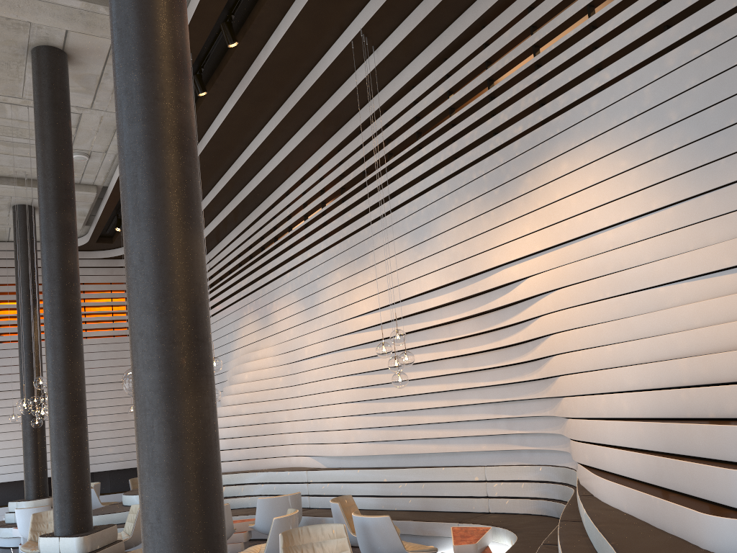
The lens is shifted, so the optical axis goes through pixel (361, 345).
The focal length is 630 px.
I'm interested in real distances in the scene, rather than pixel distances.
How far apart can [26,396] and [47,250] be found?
546 centimetres

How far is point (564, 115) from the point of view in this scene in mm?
5191

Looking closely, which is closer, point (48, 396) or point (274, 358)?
point (48, 396)

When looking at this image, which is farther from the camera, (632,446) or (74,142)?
(74,142)

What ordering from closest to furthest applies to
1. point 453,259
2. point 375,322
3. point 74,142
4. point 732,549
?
1. point 732,549
2. point 453,259
3. point 375,322
4. point 74,142

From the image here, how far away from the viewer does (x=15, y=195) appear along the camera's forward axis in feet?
36.5

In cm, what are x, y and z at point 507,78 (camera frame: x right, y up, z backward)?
(133, 243, -577)

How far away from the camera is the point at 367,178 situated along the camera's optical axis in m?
7.89

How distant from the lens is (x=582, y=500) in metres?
4.37

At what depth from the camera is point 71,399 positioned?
6.64 meters

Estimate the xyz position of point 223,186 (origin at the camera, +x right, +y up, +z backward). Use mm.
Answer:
(-2291, 2634, -10563)

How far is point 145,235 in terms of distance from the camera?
2892mm

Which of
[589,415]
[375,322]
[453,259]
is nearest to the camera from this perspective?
[589,415]

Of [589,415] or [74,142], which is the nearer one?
[589,415]

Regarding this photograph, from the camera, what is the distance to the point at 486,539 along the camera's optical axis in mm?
6159

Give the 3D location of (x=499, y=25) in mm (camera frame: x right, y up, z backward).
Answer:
(1283, 2970, -5898)

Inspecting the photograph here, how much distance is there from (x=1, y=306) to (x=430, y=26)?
461 inches

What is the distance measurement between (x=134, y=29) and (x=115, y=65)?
0.19m

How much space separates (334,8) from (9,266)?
35.3 ft

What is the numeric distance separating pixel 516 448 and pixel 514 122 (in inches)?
133

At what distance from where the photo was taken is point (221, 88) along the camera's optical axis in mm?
8170

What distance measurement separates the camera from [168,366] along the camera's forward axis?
2.83 metres

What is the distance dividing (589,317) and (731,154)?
1.50 m
